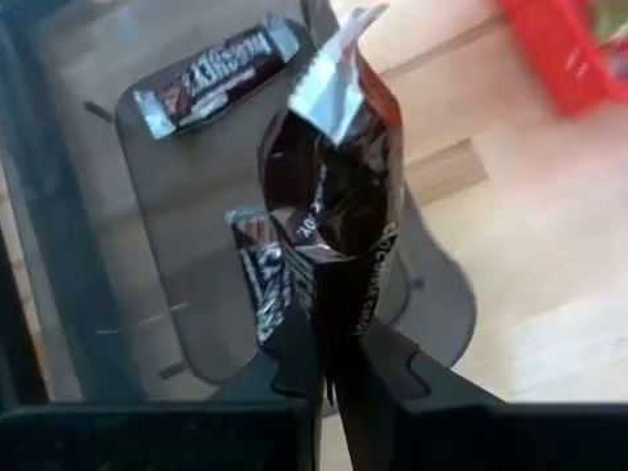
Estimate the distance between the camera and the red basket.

6.8 inches.

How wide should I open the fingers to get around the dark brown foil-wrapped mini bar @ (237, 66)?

1.3 inches.

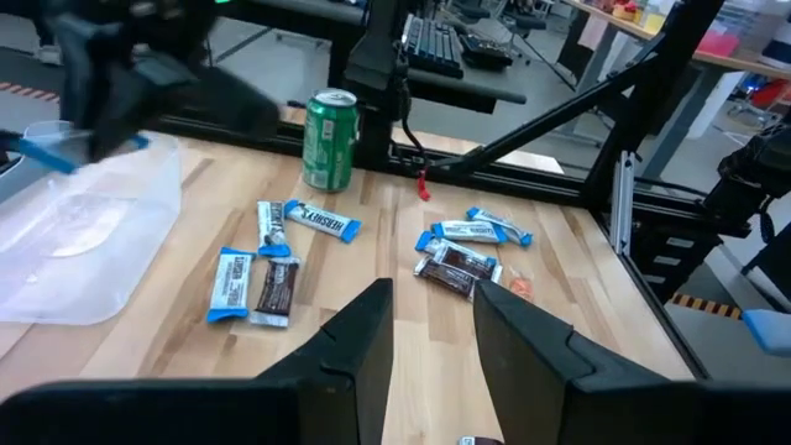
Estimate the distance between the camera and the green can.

18.5 inches.

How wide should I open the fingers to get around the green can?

2.4 inches.

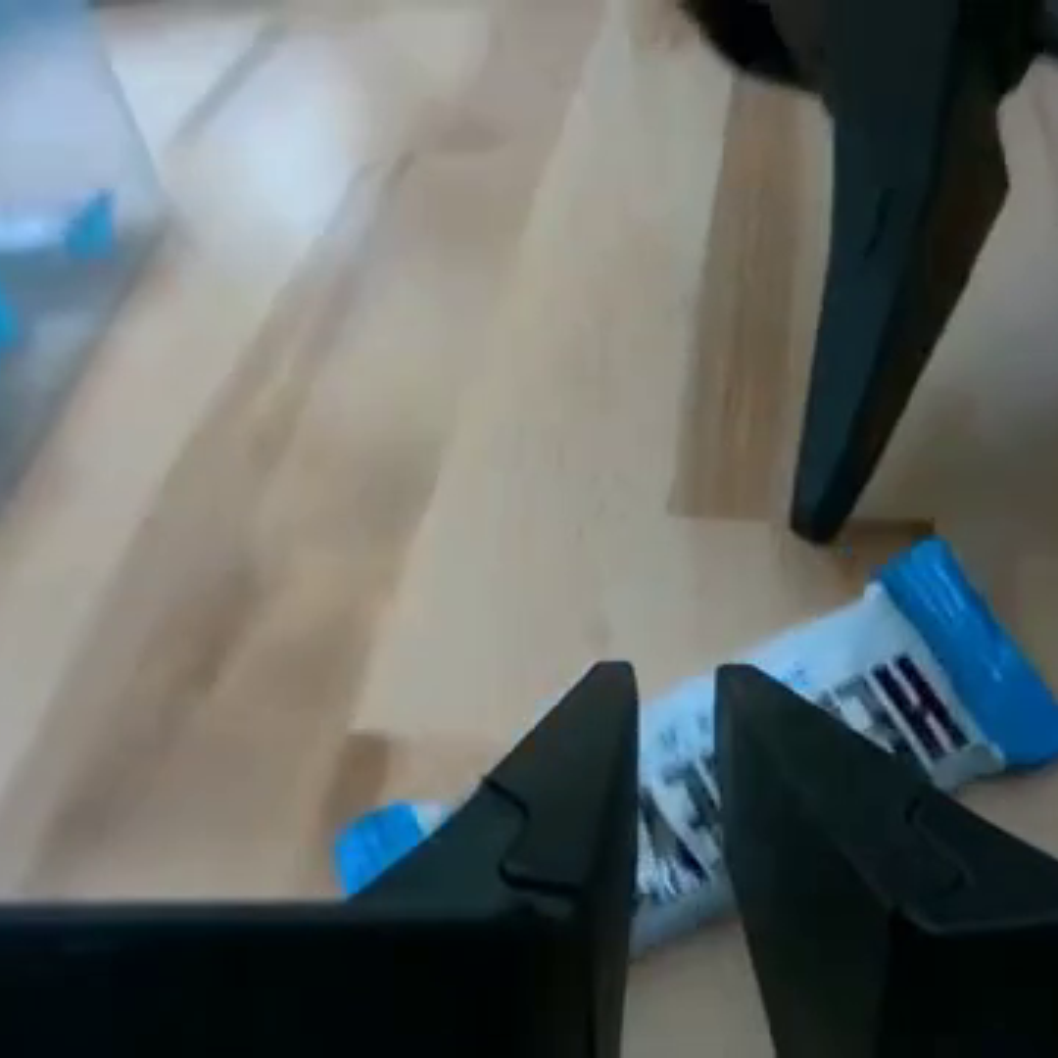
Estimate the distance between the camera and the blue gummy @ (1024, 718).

4.7 inches.

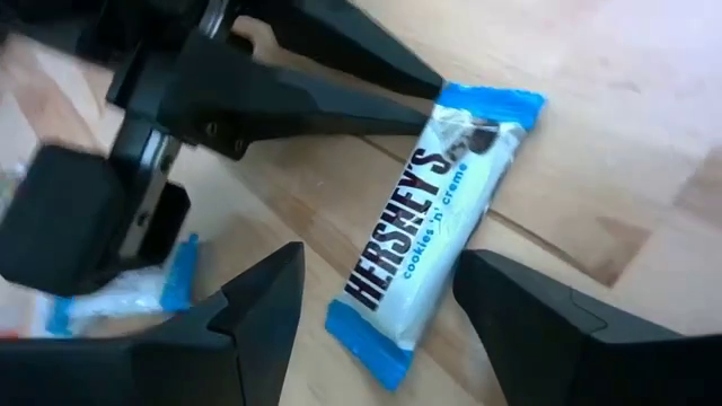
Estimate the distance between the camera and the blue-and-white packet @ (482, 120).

3.8 inches.

